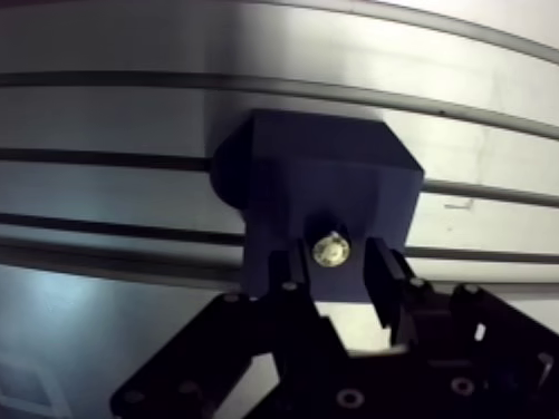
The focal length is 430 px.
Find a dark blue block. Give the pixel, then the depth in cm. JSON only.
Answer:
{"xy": [330, 178], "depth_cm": 17.2}

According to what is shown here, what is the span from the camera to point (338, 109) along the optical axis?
232 mm

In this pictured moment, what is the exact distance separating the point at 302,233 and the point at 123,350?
0.203m

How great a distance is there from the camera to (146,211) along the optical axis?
0.846 ft

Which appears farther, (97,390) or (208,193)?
(97,390)

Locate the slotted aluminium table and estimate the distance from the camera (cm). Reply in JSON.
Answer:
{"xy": [68, 116], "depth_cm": 22.5}

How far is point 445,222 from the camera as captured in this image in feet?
0.882

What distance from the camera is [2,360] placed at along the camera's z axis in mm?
313

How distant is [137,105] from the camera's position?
8.88 inches

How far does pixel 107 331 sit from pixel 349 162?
0.227m

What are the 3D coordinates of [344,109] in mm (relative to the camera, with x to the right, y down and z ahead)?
(36, -55, 232)

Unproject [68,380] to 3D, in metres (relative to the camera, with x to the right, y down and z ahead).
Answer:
(-0.185, 0.152, 0.323)

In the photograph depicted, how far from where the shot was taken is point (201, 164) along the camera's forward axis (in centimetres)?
25.0

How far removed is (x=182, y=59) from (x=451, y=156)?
0.167m

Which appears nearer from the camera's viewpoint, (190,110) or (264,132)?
(264,132)

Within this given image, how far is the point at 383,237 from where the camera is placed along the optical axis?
0.185 metres

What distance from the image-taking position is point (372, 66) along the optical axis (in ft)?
0.722

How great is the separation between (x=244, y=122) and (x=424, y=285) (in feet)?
0.457

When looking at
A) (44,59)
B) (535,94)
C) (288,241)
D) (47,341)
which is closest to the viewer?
(288,241)
